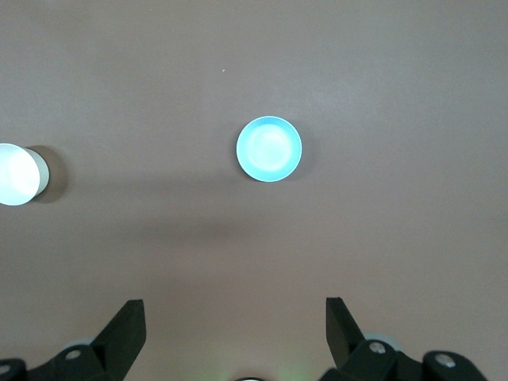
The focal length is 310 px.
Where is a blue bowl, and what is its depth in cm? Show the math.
Pixel: (269, 149)
Endpoints: (236, 149), (302, 149)
Span in the image = 302 - 236 = 66 px
Actual span ≈ 12.4 cm
Depth = focal length * actual span / span in the image = 310 * 12.4 / 66 = 58.2 cm
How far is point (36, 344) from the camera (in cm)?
70.1
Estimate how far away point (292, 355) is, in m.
0.685
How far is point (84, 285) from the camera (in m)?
0.671
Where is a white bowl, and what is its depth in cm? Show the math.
Pixel: (17, 175)
Endpoints: (25, 148), (25, 203)
Span in the image = 203 - 148 = 55 px
Actual span ≈ 10.4 cm
Depth = focal length * actual span / span in the image = 310 * 10.4 / 55 = 58.6 cm
